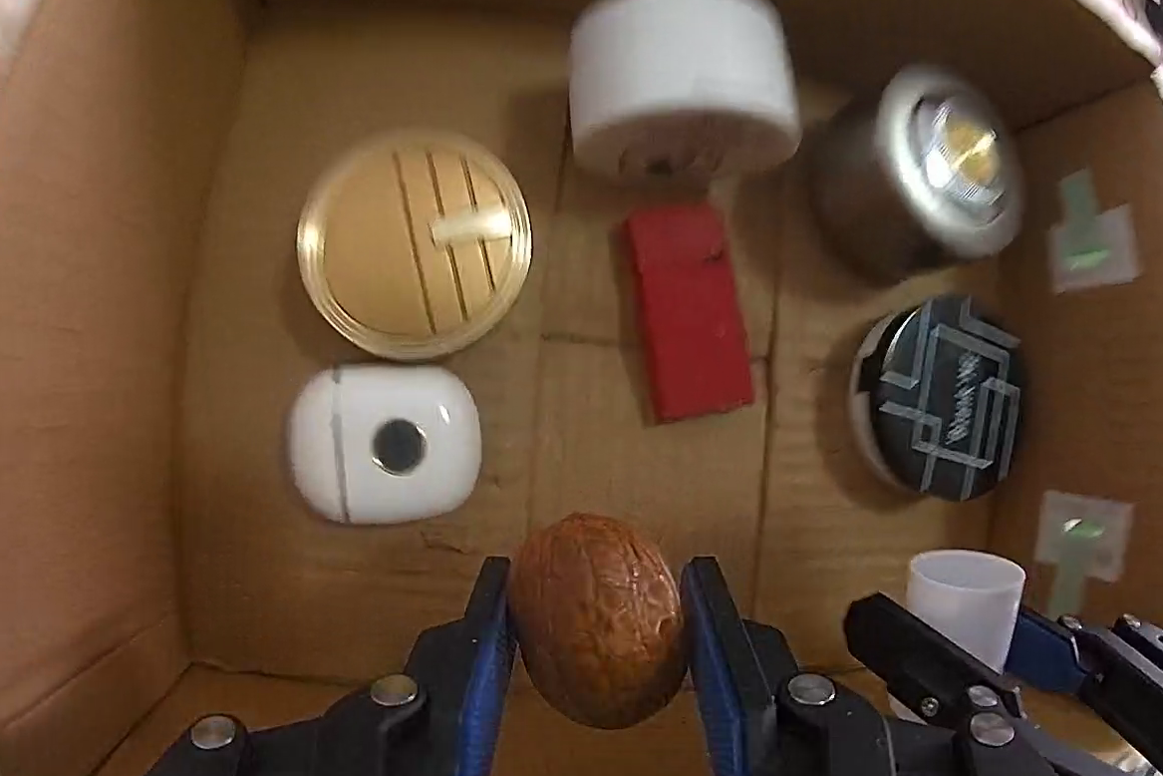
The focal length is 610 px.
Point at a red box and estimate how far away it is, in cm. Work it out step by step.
Location: (693, 315)
Opposite edges: (671, 204), (706, 415)
Size in the image = √((706 - 671)² + (415 - 204)²) = 214 px
Physical size ≈ 6.9 cm
Distance from the camera = focal length × physical size / size in the image = 610 × 6.9 / 214 = 19.7 cm
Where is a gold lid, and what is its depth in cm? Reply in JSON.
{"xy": [414, 245], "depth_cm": 15.0}
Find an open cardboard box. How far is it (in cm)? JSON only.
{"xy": [95, 235], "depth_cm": 10.7}
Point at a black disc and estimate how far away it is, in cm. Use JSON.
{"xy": [942, 395], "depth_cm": 18.6}
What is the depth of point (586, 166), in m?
0.17
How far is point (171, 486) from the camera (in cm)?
16.0
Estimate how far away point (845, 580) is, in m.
0.21
